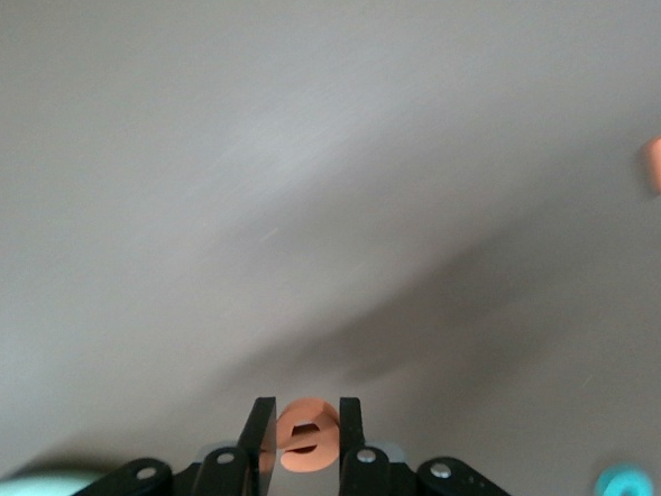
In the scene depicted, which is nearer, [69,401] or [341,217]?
[341,217]

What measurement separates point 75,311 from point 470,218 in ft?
0.696

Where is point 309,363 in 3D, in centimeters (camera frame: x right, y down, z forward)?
(-1.1, 6.1, 22.9)

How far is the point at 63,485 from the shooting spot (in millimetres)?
227

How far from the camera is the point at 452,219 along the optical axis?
21.3 cm

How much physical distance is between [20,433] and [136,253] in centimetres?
13.1

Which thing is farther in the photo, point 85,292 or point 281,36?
point 85,292

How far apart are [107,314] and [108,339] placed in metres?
0.014

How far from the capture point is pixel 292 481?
0.793 feet

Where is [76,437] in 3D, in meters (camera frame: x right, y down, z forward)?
(-0.145, 0.108, 0.244)

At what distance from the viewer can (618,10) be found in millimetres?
194

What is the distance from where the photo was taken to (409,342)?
0.736 ft

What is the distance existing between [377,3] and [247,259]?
0.444 feet

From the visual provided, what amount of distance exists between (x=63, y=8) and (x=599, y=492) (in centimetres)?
36.9

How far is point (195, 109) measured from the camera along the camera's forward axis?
211 millimetres

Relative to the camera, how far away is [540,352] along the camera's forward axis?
0.725ft

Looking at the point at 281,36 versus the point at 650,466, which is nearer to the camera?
the point at 281,36

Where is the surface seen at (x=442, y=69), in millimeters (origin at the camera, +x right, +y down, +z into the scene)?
(52, -83, 202)

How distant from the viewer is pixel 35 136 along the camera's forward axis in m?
0.218

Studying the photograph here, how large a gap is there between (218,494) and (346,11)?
7.74 inches

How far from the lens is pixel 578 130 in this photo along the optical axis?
0.203m
